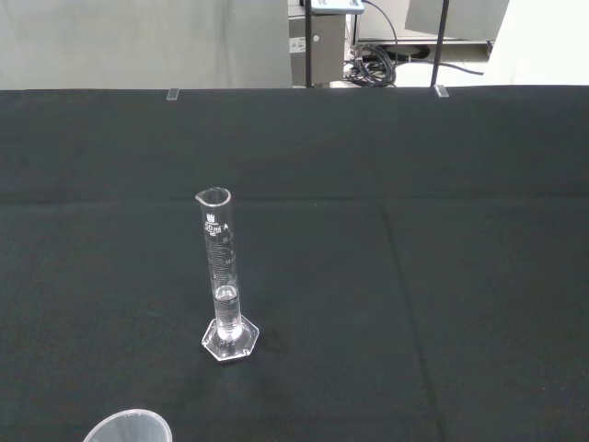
Next, the distance between pixel x=76, y=308 and pixel x=498, y=68. In meters, please.
Approximately 1.327 meters.

pixel x=95, y=308 or pixel x=437, y=170 nearer to camera
Pixel x=95, y=308.

Looking at this photo, what's the depth of pixel x=360, y=322? In meters, please.
Approximately 0.633 meters.

camera to pixel x=570, y=428 longer than camera to pixel x=498, y=68?
No.

how much further is pixel x=454, y=76 than pixel x=76, y=308 from the cam
In meters, please.
Approximately 2.020 meters.

How far apart, point to point, are pixel x=95, y=308 and pixel x=437, y=170? In meters, please.
Approximately 0.525 meters.

